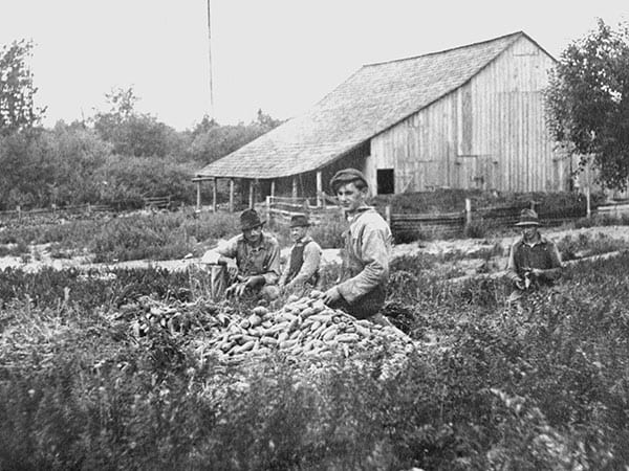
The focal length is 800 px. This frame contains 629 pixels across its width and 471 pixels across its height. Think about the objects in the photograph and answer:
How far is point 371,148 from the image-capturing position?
26.5 meters

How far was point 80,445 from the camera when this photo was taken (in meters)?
3.99

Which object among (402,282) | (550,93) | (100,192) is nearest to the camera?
(402,282)

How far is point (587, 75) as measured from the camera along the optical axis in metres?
15.4

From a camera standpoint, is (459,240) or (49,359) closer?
(49,359)

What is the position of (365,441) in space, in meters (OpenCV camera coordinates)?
(0.27, 1.09, 4.19)

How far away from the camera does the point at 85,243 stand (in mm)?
23350

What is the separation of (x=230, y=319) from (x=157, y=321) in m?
0.65

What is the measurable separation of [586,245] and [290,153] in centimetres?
1515

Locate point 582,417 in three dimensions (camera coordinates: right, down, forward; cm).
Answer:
(156, 106, 460)

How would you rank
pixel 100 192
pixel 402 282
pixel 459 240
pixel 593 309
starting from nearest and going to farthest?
pixel 593 309 < pixel 402 282 < pixel 459 240 < pixel 100 192

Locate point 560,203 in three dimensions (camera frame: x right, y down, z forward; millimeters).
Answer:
(7812, -1016, 25090)

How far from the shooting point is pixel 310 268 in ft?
27.8

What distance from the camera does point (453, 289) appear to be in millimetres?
10585

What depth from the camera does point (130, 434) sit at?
4.17 metres

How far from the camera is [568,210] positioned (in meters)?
25.0

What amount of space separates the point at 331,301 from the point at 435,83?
23890 millimetres

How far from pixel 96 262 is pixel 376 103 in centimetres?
1530

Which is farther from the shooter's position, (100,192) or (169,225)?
(100,192)

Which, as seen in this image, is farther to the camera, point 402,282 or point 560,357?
point 402,282

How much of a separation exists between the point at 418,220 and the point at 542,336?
652 inches

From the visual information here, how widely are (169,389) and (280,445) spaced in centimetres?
89

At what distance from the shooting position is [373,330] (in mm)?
6575
